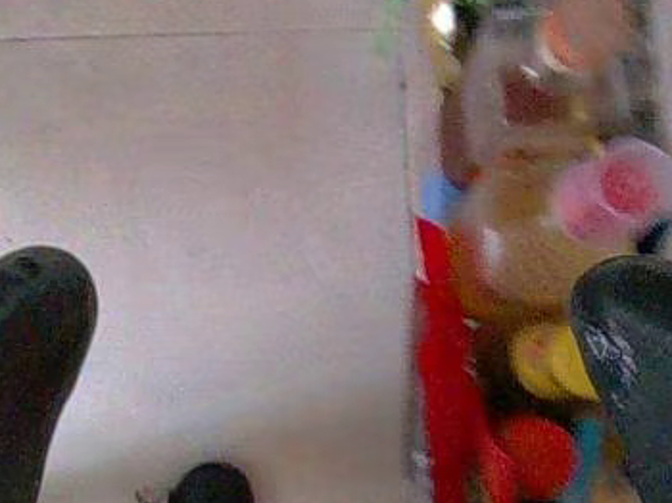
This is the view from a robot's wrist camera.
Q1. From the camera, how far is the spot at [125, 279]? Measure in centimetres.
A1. 64.2 centimetres

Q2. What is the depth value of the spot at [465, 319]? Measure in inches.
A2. 18.4 inches

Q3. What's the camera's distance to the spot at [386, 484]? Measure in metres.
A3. 0.630 metres

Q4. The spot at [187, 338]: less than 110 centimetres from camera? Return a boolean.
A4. True

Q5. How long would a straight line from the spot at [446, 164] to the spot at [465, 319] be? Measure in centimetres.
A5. 10.9 centimetres

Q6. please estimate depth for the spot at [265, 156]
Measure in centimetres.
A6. 66.2 centimetres

